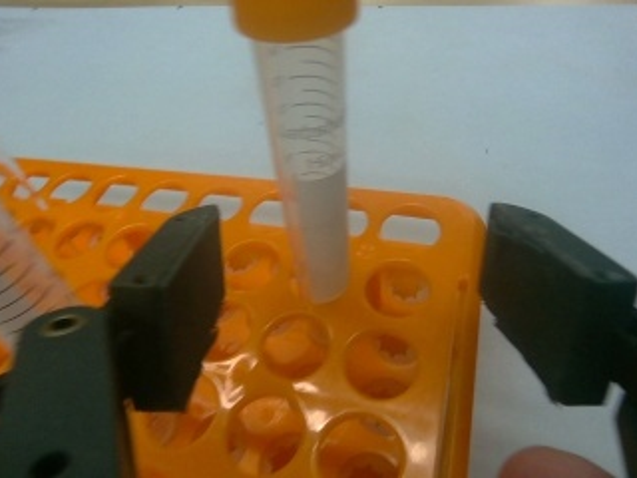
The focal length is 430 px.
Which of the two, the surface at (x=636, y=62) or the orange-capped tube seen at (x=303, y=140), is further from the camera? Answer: the surface at (x=636, y=62)
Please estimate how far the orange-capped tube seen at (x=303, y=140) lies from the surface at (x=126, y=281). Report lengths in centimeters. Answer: 4.3 centimeters
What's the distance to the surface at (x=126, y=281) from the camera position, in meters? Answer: 0.067 meters
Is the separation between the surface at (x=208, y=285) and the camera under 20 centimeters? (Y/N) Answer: Y
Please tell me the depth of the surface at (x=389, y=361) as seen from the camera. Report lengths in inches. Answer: 4.3 inches
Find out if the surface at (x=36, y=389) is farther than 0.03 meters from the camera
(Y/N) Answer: Y
